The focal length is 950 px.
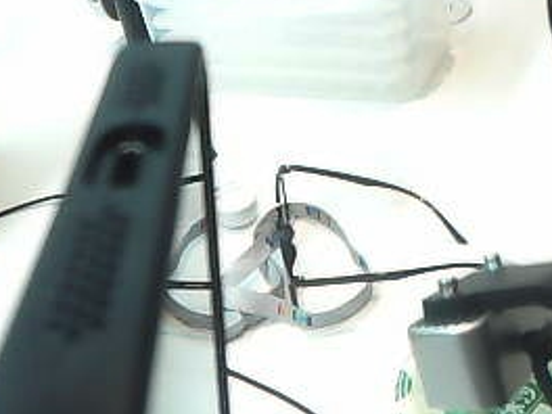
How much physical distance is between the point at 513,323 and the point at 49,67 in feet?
2.821

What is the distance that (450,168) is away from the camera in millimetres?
734

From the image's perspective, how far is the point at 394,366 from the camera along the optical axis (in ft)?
1.891

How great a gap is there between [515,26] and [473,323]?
0.713 metres

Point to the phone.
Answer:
(84, 381)

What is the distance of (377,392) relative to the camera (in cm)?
56.3

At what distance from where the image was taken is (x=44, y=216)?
2.584 feet

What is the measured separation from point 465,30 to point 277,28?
0.206 meters

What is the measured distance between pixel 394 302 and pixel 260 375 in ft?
0.332

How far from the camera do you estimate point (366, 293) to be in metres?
0.623

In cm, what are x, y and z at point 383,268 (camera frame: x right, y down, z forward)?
(7.3, 4.2, 65.1)

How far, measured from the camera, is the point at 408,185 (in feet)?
2.379

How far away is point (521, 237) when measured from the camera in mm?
651

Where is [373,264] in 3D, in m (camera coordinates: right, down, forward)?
(0.067, 0.039, 0.657)

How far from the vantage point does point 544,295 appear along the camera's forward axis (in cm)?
24.7
